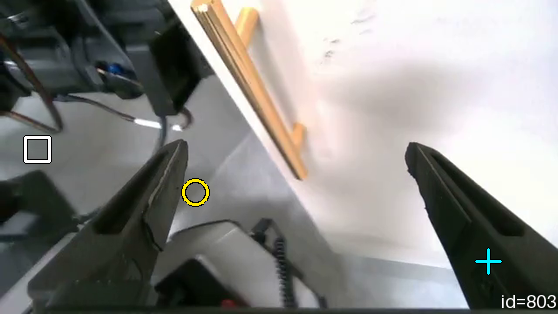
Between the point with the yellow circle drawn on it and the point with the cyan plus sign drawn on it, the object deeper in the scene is the point with the yellow circle drawn on it.
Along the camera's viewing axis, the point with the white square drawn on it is 577mm out.
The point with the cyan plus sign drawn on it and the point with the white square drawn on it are 744mm apart.
